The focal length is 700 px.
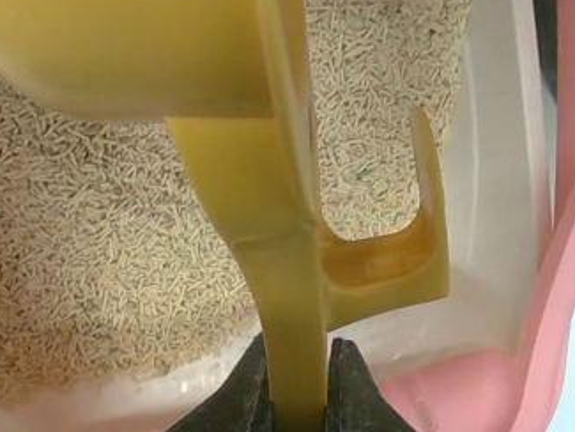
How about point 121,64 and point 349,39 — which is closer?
point 121,64

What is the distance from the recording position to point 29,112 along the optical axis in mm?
289

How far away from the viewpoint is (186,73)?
7.5cm

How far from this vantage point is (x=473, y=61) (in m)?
0.29

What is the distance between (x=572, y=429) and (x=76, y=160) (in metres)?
0.31

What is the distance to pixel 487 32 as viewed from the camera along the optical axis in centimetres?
28.6

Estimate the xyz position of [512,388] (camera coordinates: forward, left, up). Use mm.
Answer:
(292, -98, -75)

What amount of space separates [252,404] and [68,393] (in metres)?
0.26

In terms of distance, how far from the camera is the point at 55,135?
294 mm

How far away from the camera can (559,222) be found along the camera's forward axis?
279 mm

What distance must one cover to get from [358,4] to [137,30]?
0.24m

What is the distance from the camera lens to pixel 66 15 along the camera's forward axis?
0.07 meters

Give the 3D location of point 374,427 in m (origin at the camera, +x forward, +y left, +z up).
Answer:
(0.093, -0.012, -0.029)

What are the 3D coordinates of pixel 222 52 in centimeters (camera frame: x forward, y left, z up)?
(7.4, 0.7, 1.7)

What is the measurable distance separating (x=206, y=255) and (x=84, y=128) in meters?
0.07

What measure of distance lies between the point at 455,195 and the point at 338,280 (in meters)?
0.20

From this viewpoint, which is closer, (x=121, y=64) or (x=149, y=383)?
(x=121, y=64)

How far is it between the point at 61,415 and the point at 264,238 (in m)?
0.28

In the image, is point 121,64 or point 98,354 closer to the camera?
point 121,64

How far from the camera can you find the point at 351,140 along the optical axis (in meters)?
0.32

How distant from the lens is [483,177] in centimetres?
30.3
